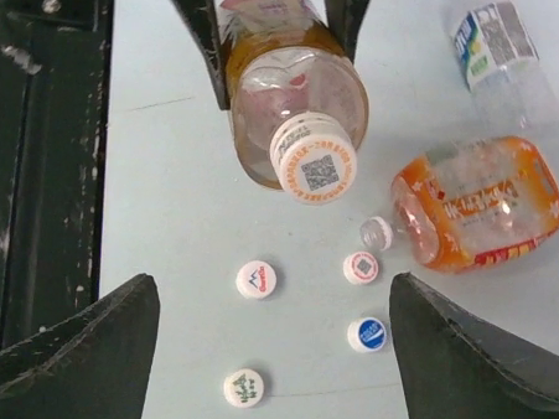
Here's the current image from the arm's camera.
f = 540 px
Query: How far past the fingertips, in the pointing direction, is the white cap at <257, 277>? (in cm)
Result: 16.0 cm
Query: How far must the end effector move forward until its tips are level with the printed code at <319, 169>? (in cm)
Result: 5.4 cm
Query: To grab the white cap at <257, 277>, do I steer left or right?
Result: left
Query: The printed code at <319, 169>, left of the hand or right of it?
Result: right
